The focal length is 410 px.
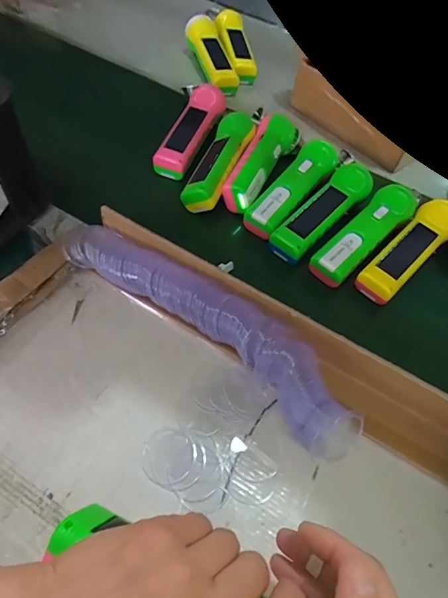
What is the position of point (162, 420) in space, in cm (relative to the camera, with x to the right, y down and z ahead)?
(-5.3, 10.5, 35.2)

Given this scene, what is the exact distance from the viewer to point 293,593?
0.627 ft

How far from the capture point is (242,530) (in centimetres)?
31.2

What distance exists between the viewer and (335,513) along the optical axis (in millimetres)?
328

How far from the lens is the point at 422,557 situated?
0.316 meters

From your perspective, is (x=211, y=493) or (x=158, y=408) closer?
(x=211, y=493)

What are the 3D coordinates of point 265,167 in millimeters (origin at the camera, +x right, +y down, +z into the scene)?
(53, -169, 525)

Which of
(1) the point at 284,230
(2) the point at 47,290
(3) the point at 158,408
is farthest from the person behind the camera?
(1) the point at 284,230

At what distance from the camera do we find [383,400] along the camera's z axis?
348 mm

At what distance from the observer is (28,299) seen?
1.275 feet

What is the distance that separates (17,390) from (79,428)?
6.8cm

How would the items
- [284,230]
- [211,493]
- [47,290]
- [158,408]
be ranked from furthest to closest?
[284,230], [47,290], [158,408], [211,493]

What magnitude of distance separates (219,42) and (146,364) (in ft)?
1.998

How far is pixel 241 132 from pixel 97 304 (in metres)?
0.309

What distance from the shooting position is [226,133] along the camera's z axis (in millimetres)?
549

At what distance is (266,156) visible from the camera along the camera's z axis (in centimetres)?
53.2

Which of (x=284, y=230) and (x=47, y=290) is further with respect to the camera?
(x=284, y=230)

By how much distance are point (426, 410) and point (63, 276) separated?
1.175 ft

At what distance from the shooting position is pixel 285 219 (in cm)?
47.9

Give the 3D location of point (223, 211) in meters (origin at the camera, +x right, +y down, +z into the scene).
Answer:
(-0.001, -0.115, 0.534)

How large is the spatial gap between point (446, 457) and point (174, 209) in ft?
1.322

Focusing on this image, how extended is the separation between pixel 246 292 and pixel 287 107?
0.406 m

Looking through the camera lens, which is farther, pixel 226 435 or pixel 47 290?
pixel 47 290
